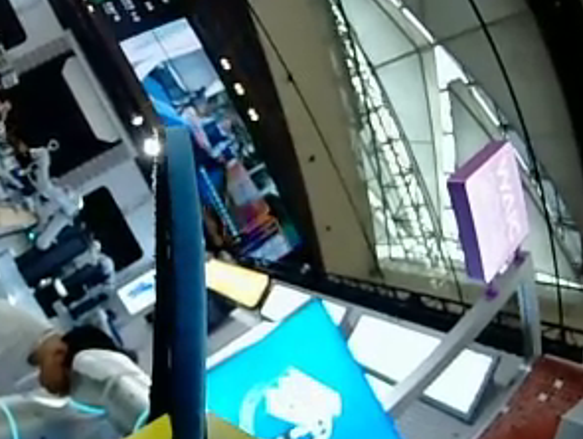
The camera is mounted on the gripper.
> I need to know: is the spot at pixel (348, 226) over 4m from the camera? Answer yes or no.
Yes.
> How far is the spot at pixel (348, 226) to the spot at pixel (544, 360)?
4.34m.
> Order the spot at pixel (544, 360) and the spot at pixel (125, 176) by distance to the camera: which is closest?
The spot at pixel (544, 360).
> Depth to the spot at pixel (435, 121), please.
5.52m.
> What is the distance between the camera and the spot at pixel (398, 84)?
5.79m.
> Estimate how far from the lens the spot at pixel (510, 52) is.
4.23m.
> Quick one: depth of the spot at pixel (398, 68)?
5.67m.
